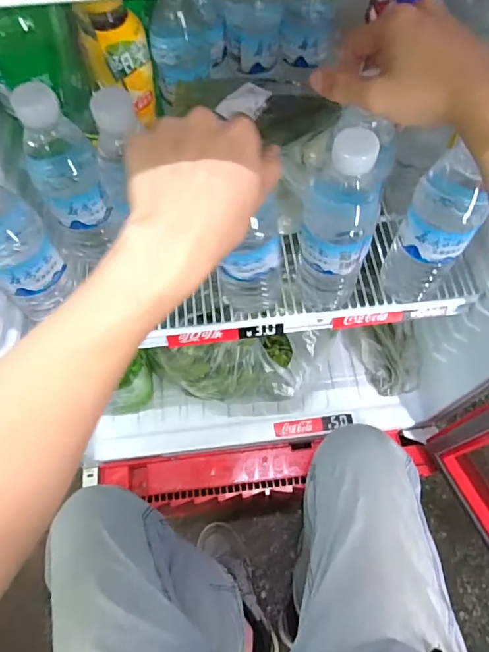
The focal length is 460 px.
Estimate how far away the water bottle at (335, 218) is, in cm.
41.8
